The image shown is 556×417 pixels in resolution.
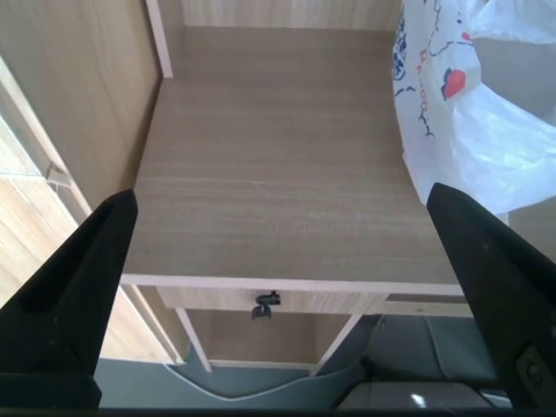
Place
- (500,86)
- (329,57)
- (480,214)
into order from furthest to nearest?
(329,57) > (500,86) > (480,214)

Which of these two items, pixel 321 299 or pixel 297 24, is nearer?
pixel 321 299

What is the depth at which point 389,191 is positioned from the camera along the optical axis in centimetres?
47.1

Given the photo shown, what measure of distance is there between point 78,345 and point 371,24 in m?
0.692

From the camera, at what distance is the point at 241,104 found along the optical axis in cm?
53.8

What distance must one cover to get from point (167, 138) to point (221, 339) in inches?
23.24

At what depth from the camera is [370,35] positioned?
66.5cm

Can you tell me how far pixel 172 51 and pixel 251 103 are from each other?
14.0 cm

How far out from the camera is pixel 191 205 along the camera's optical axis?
434 mm

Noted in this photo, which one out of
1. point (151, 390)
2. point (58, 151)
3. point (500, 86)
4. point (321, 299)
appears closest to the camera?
point (58, 151)

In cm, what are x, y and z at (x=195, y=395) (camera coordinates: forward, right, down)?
(94.0, -21.2, 47.1)

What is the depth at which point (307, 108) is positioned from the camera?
545 millimetres

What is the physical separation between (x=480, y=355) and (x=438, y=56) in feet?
3.105

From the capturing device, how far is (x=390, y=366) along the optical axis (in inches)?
40.17

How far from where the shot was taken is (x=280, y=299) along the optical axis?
1.548ft

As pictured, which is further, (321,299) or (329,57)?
(329,57)

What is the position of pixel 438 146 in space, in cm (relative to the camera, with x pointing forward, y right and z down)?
(39.0, 15.4, -6.0)

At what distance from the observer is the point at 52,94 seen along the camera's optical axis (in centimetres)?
29.6

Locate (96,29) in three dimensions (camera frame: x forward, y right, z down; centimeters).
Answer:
(36.4, -18.0, -17.7)

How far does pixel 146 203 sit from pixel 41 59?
188 mm

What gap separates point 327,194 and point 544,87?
0.959 ft

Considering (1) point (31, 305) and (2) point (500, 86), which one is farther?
(2) point (500, 86)

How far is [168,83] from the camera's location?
549mm
